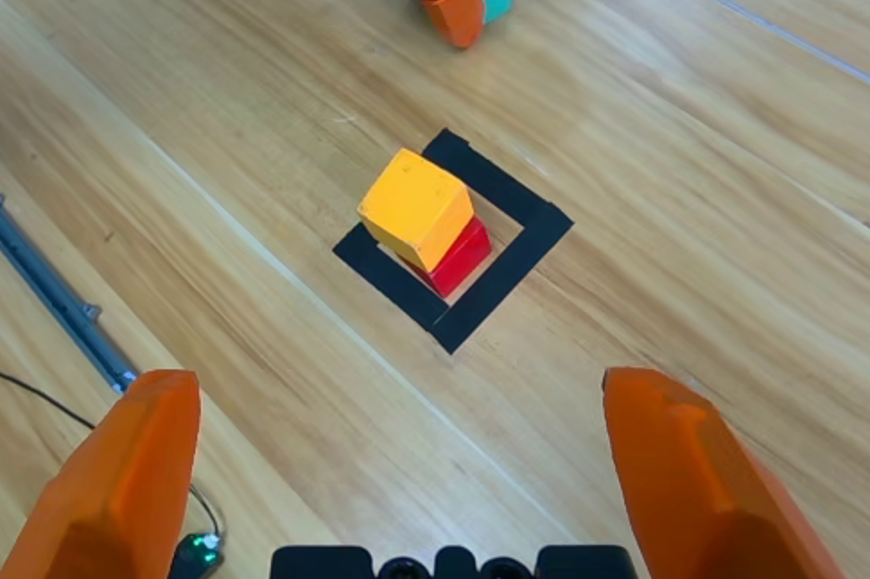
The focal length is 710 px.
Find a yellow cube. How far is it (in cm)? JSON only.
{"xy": [417, 210], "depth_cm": 33.9}
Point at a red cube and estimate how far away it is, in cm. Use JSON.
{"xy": [469, 251], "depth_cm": 38.3}
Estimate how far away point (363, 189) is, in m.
0.440
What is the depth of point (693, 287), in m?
0.371
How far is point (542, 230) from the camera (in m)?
0.401
